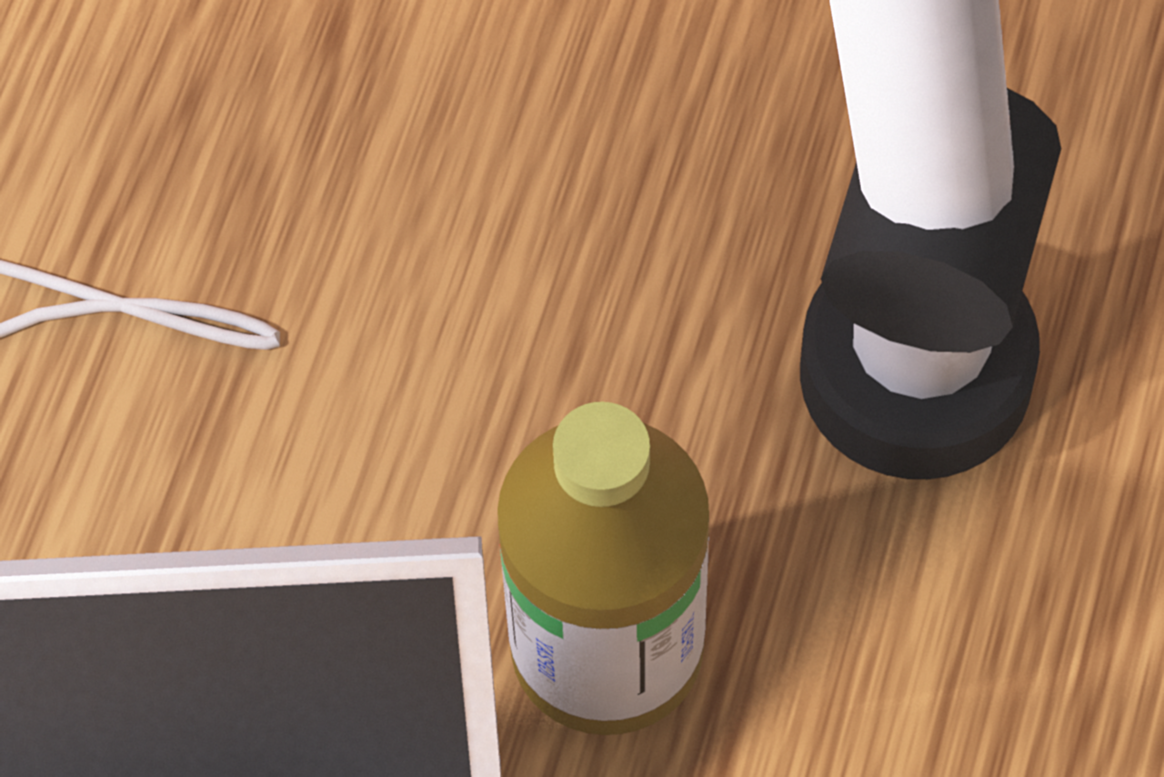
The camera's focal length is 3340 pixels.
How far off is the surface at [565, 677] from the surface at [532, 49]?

28.3 centimeters.

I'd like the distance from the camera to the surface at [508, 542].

107.5 centimeters.

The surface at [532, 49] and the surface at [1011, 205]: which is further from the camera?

The surface at [532, 49].

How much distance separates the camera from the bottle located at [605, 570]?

106.0 centimeters.

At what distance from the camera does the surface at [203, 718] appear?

101.9 centimeters.

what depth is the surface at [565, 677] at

112.9 centimeters.

